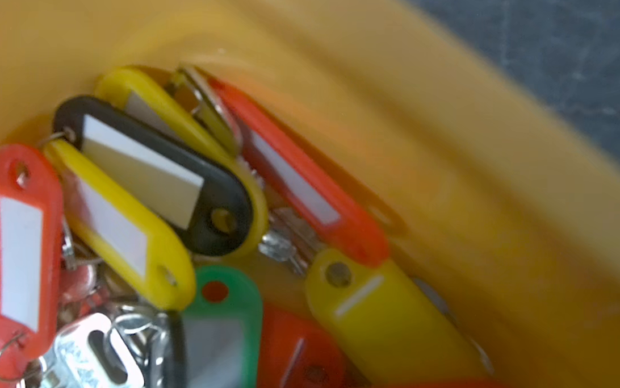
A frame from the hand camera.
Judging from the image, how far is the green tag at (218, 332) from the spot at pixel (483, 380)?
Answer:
2.1 inches
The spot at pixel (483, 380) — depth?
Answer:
3.3 inches
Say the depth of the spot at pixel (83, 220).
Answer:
3.0 inches
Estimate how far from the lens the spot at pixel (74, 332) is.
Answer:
3.3 inches
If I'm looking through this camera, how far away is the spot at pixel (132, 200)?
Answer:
3.0 inches
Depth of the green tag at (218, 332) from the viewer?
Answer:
3.2 inches
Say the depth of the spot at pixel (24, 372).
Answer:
3.3 inches
